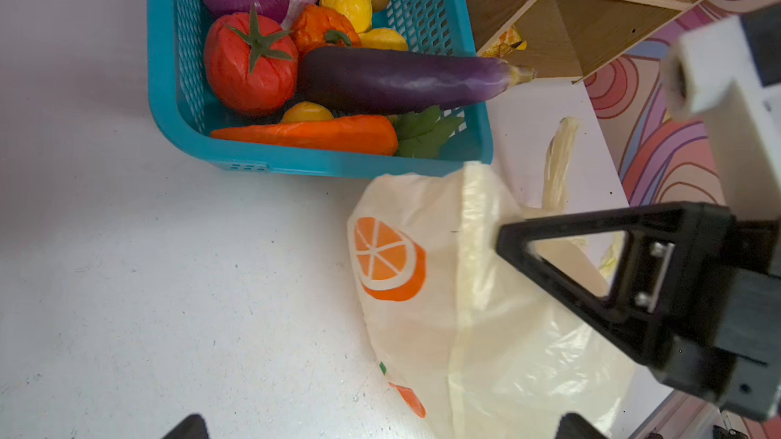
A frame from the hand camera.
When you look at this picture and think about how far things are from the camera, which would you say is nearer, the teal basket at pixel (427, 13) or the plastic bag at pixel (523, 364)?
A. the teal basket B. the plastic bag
B. the plastic bag

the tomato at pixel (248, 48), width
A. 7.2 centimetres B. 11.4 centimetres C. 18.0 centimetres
A. 7.2 centimetres

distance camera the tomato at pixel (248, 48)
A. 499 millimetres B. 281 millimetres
B. 281 millimetres

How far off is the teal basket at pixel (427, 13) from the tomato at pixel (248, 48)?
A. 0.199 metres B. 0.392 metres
A. 0.199 metres

